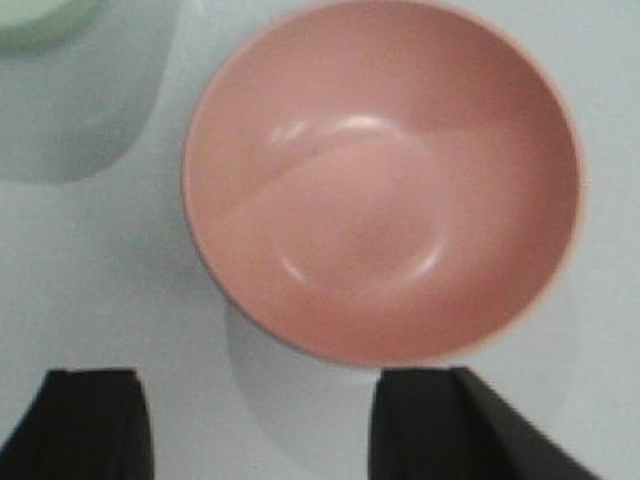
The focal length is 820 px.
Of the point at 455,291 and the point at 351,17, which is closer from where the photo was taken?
the point at 351,17

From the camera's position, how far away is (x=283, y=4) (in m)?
0.353

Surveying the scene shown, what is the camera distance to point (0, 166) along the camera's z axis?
329mm

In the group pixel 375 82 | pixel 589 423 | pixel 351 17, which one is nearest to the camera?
pixel 351 17

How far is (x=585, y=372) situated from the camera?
33.5 cm

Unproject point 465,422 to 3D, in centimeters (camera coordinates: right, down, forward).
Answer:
(1.7, 2.1, 10.0)

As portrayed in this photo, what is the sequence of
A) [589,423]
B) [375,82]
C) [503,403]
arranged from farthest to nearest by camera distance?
[589,423] → [375,82] → [503,403]

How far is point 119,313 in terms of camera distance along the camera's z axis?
32.2 cm

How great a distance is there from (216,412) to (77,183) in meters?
0.108

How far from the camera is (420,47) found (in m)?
0.295

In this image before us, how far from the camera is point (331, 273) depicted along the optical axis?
32.0 cm

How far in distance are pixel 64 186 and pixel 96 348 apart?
6.8 cm

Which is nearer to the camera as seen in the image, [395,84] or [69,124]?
[395,84]

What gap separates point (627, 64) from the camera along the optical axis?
36.2 centimetres

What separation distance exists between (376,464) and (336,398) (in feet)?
0.717

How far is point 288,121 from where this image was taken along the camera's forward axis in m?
0.304

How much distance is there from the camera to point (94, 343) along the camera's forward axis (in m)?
0.319

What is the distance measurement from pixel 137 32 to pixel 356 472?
0.658 ft

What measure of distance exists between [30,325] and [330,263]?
12.0 cm

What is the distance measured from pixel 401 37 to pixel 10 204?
168 mm

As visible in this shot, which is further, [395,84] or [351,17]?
[395,84]

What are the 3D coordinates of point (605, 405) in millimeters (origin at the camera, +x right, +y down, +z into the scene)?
(109, 63, 333)

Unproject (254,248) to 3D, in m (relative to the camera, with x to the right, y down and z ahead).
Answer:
(-0.024, 0.003, 0.308)
